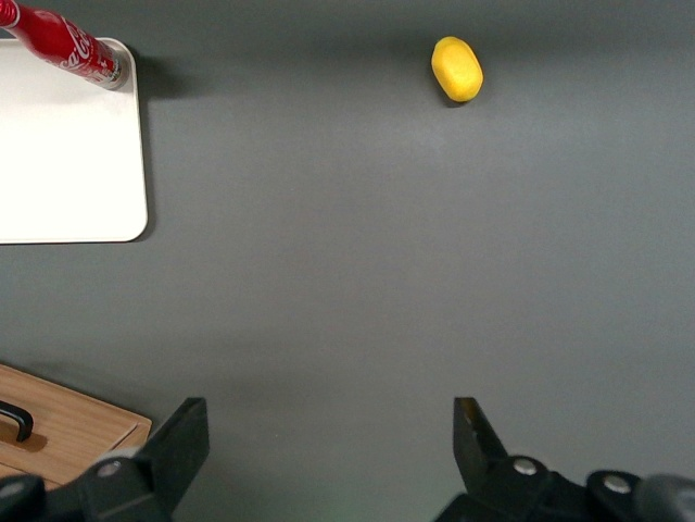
Prompt: Checking: how far is the surface at (460, 186) from the surface at (34, 216), in centimetres?
Response: 60.8

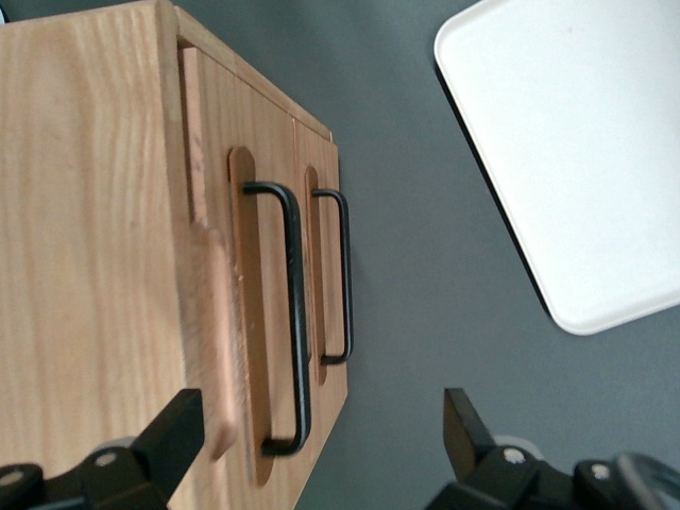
Prompt: Checking: how far is the surface at (77, 421) from the surface at (117, 342), in centimetres?
Response: 5.4

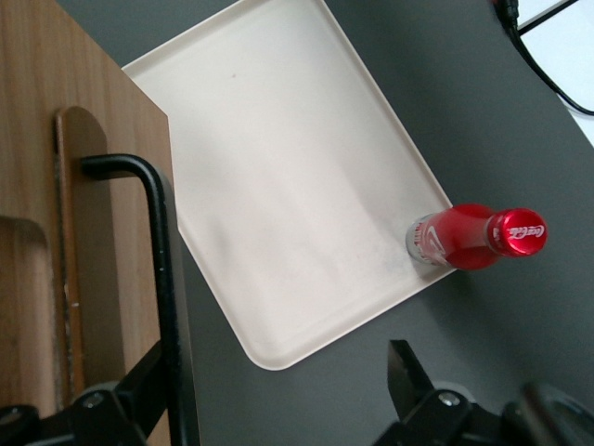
Prompt: Checking: how far is the surface at (290, 190) from the surface at (271, 238), in centimetres?
Response: 5.8

